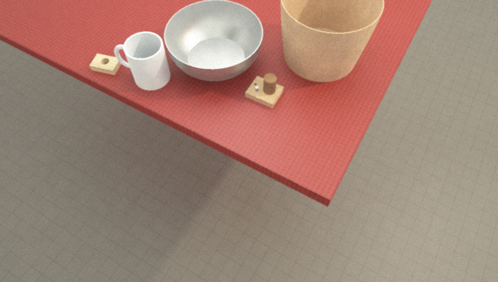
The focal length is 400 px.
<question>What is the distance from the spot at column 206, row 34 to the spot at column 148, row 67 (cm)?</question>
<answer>21.1</answer>
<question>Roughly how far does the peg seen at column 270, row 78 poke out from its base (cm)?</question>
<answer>4.1</answer>
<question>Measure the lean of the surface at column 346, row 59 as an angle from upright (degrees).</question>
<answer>7</answer>
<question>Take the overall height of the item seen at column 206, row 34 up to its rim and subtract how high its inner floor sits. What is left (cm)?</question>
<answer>8.1</answer>
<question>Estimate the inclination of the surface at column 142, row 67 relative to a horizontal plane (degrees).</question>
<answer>90</answer>
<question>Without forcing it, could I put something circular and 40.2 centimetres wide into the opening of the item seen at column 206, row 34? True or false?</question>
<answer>False.</answer>
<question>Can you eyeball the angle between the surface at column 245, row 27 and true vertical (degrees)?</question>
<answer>30</answer>
